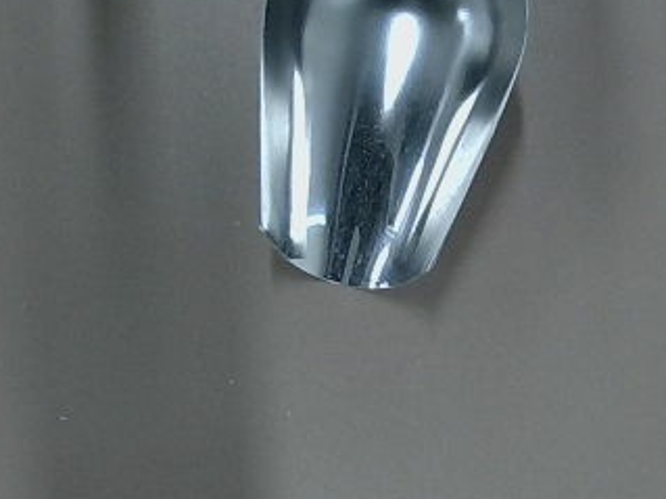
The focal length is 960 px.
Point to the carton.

Not found.

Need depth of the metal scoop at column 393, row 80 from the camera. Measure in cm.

35.9

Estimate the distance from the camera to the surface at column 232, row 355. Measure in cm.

38.0

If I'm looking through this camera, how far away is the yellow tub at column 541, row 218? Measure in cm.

Not visible.

